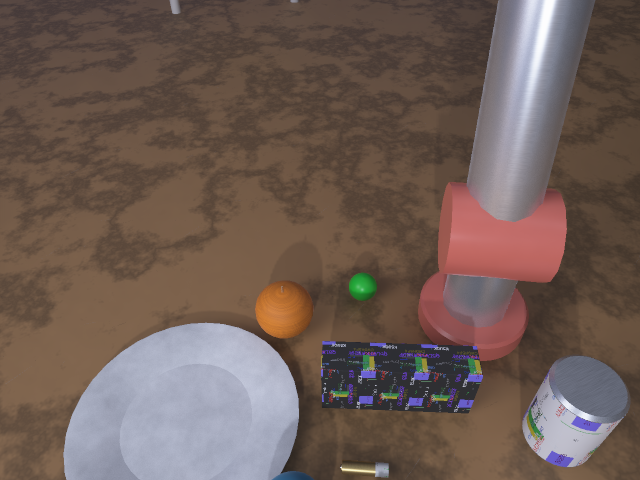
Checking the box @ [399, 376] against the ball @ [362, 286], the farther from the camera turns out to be the ball.
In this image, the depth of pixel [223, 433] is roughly 22 inches.
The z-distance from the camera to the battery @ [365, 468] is 21 inches.
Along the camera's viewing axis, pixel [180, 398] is 23 inches out.
